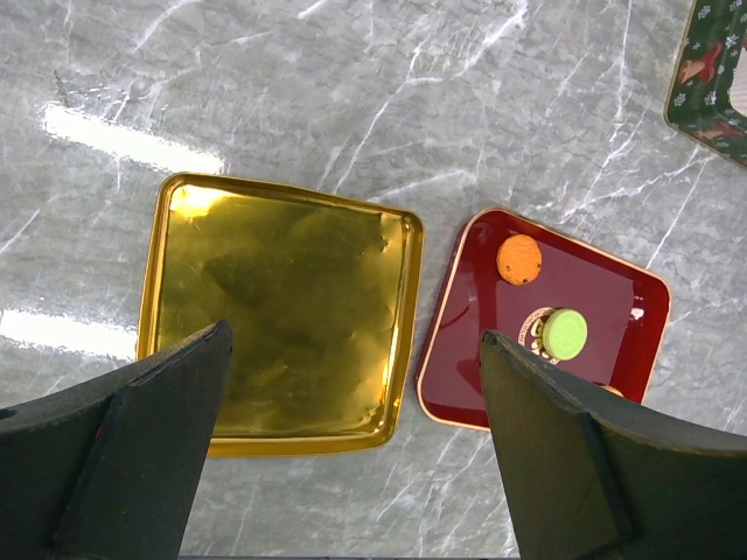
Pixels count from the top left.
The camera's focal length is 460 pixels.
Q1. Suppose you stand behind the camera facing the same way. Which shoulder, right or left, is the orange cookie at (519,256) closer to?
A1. right

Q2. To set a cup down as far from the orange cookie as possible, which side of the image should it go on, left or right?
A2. left

